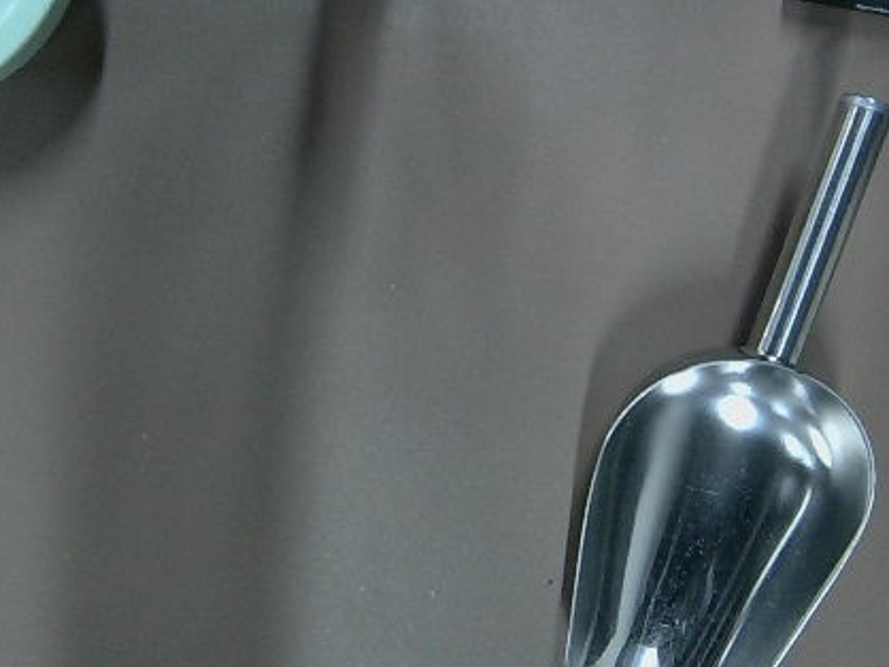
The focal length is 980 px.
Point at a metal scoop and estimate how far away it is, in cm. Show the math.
Position in the image: (730, 500)
Edge pixels: (692, 365), (873, 480)
Apparent size = √((873 - 692)² + (480 - 365)²) = 214 px
Real size ≈ 7.5 cm
Depth = focal length × real size / apparent size = 980 × 7.5 / 214 = 34.3 cm
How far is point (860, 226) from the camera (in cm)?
38.6
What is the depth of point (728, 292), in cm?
38.4
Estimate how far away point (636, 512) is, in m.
0.362
